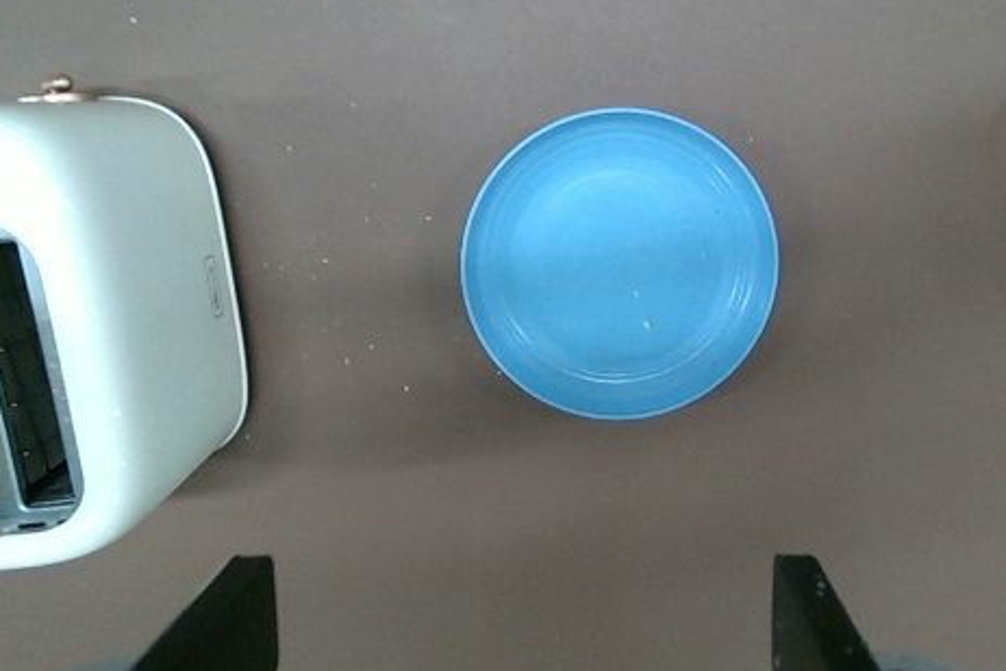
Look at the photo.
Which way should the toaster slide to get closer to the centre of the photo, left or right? right
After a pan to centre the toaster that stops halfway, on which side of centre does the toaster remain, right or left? left
